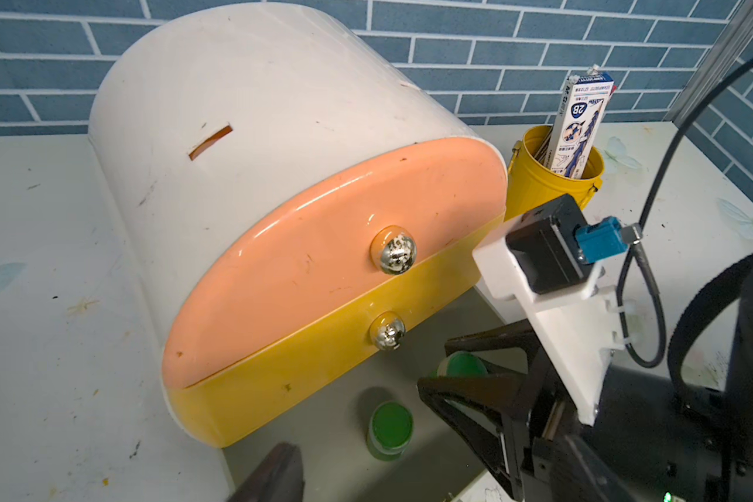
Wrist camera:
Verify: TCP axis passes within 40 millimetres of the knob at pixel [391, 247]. Yes.
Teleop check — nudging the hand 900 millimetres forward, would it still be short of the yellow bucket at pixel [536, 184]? No.
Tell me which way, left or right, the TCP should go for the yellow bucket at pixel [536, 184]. right
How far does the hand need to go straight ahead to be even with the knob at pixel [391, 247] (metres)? 0.107 metres.
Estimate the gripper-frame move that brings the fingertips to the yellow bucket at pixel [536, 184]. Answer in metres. 0.125 metres right; 0.080 metres down; 0.358 metres forward.
